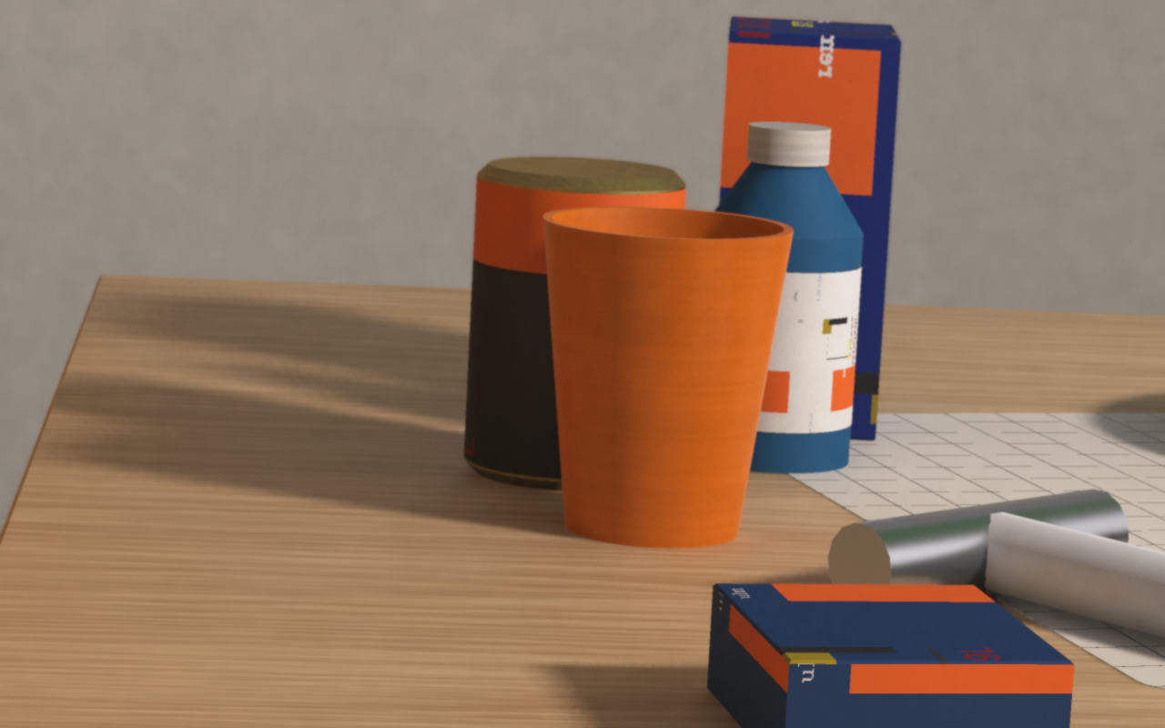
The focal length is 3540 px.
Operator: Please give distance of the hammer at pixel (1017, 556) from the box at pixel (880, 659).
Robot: 202 mm
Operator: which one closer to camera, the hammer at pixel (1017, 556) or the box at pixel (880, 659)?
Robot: The box
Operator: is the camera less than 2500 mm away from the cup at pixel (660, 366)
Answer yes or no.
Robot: Yes
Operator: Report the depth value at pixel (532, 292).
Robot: 1221 mm
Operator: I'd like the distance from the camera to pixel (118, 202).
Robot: 4268 mm
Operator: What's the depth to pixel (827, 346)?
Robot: 1281 mm
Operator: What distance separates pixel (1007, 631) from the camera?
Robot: 926 mm
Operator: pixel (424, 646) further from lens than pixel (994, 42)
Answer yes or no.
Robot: No
